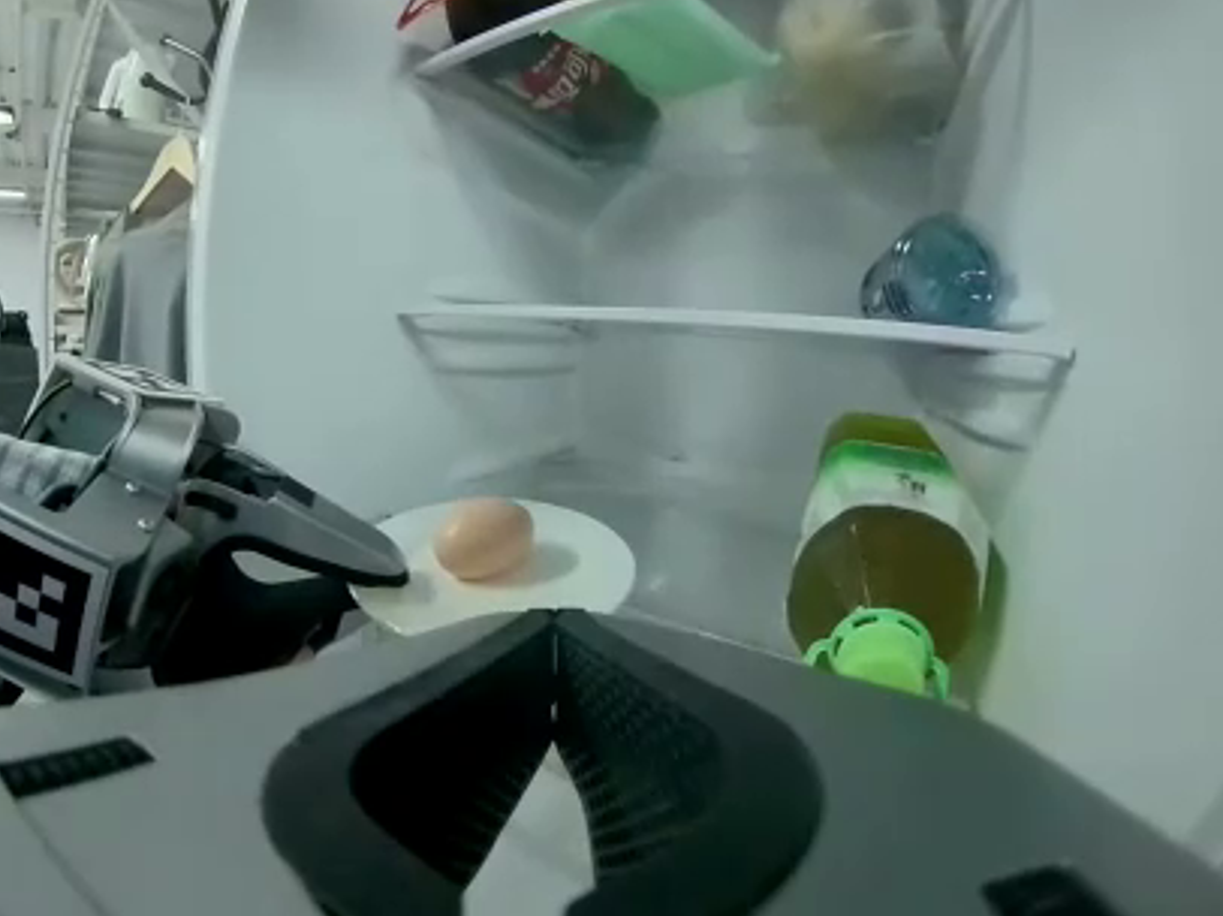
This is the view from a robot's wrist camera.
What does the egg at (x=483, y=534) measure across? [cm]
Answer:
5cm.
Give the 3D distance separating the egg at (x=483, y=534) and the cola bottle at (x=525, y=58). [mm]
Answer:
352mm.
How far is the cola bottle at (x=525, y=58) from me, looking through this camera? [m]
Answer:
0.31m.
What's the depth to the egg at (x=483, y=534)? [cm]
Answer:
22cm.
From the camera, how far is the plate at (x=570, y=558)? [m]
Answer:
0.24m.
